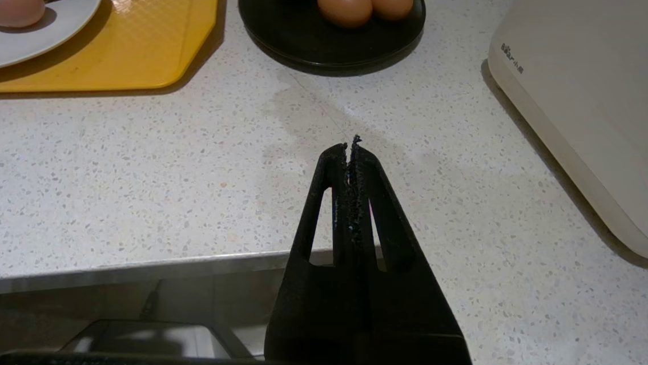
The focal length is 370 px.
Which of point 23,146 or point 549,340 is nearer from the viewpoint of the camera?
point 549,340

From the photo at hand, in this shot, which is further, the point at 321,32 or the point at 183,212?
the point at 321,32

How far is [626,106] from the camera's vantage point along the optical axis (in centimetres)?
26.1

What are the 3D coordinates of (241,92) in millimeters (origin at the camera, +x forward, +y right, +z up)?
(355, -80, 87)

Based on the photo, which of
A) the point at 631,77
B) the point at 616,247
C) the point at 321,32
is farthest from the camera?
the point at 321,32

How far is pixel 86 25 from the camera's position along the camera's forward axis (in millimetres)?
383

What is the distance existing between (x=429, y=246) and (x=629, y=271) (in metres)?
0.163

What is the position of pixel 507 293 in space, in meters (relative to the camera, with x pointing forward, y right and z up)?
(0.285, 0.139, -0.084)

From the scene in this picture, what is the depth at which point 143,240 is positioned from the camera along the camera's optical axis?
277 millimetres

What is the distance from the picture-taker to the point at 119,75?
35.3cm

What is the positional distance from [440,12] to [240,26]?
0.232 m

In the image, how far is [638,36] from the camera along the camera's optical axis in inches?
9.46

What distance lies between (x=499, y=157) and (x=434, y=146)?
0.061 m

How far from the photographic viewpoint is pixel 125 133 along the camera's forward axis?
323 millimetres

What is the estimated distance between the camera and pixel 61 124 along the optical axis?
32.3 centimetres

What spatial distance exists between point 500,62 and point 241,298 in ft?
1.026

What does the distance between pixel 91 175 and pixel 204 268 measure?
4.95 inches

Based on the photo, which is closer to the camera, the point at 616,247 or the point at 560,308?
the point at 560,308

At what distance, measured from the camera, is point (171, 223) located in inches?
11.24

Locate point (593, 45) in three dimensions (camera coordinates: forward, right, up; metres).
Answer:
(0.268, 0.192, 0.098)

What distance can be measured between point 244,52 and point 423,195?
0.231 m

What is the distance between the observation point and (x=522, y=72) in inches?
13.06

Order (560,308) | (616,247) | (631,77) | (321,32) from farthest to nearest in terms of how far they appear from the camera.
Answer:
(321,32) > (616,247) > (560,308) > (631,77)
